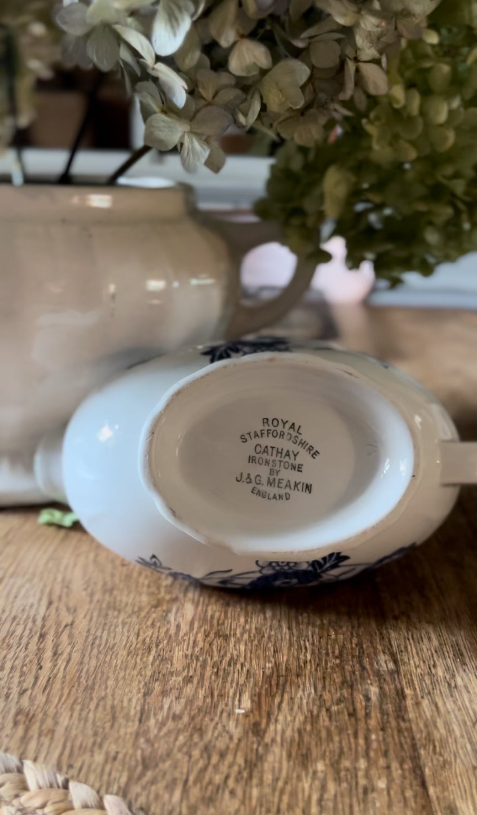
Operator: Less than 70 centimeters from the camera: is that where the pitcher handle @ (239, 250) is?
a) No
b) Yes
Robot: b
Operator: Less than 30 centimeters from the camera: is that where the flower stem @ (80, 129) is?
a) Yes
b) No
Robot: b
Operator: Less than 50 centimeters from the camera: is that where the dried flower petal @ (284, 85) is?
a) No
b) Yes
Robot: b
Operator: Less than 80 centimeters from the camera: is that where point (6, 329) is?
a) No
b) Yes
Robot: b
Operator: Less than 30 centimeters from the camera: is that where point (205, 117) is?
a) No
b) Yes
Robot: a
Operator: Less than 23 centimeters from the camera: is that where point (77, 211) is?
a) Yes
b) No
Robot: b
